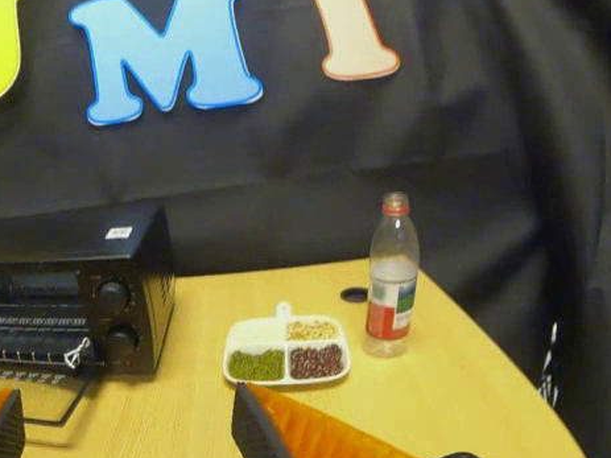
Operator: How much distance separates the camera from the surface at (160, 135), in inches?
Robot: Roughly 29.0 in from the viewpoint.
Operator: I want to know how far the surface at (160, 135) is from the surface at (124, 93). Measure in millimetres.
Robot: 116 mm
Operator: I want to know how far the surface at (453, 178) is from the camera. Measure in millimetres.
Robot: Maybe 858 mm.
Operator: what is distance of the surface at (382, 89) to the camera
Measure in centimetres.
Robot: About 79.9 cm.
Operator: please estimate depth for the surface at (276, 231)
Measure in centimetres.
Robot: About 81.6 cm.
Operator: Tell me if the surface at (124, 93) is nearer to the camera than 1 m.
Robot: yes
